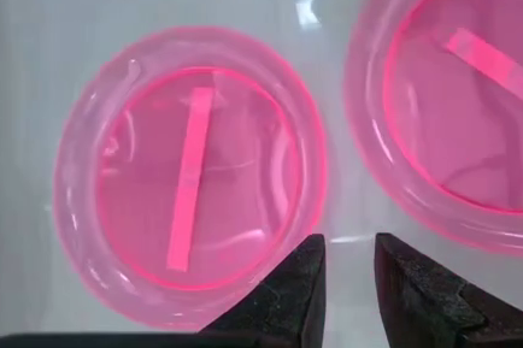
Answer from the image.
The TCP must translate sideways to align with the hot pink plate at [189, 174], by 7.7 cm left.
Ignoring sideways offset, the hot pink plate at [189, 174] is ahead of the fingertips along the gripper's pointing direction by 10.1 cm.
